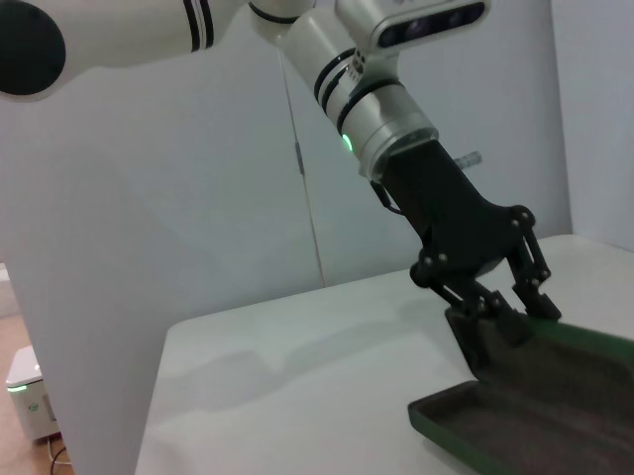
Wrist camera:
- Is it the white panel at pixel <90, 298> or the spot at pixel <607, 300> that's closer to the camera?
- Of the white panel at pixel <90, 298> and the spot at pixel <607, 300>, the camera is closer to the spot at pixel <607, 300>.
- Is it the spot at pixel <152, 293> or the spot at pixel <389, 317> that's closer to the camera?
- Of the spot at pixel <152, 293> and the spot at pixel <389, 317>, the camera is closer to the spot at pixel <389, 317>.
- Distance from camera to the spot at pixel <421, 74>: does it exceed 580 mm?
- Yes
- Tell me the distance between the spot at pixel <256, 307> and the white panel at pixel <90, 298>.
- Between the spot at pixel <256, 307> and the white panel at pixel <90, 298>, the distance is 210 mm.
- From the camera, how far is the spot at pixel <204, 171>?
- Seen from the camera, the spot at pixel <204, 171> lies at a depth of 768 mm.
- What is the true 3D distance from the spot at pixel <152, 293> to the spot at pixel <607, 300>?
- Going straight from the spot at pixel <152, 293> to the spot at pixel <607, 300> covers 547 mm.
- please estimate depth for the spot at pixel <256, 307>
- Relative to the camera, the spot at pixel <256, 307> sits at a depth of 796 mm.
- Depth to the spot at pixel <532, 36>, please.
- From where the picture was taken, the spot at pixel <532, 36> is about 800 mm away.
